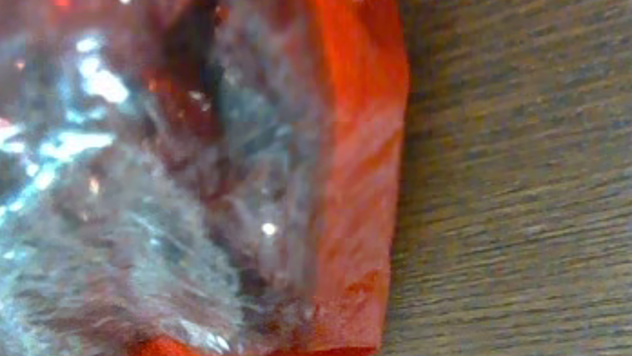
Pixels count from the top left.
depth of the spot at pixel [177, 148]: 6.2 centimetres
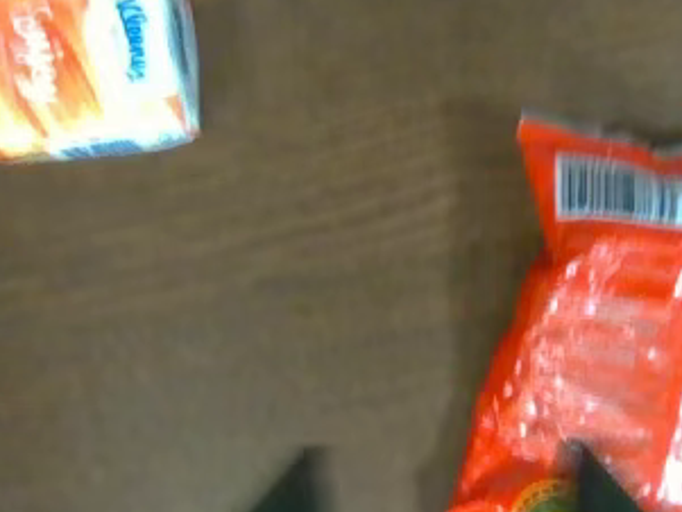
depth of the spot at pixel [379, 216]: 26.6 centimetres
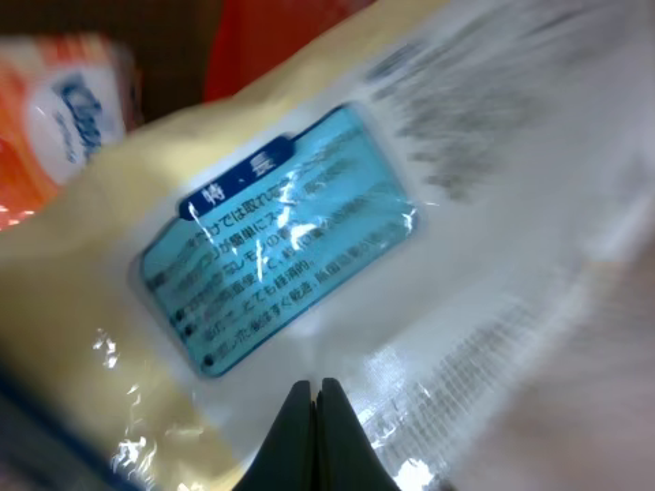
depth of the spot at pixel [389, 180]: 16.6 centimetres
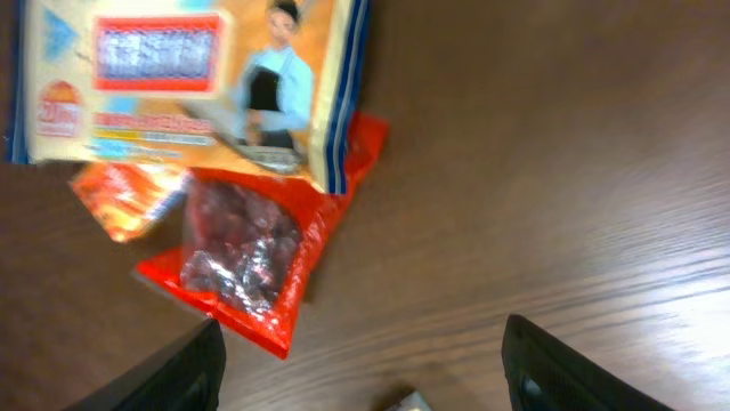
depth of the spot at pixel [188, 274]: 23.2 centimetres
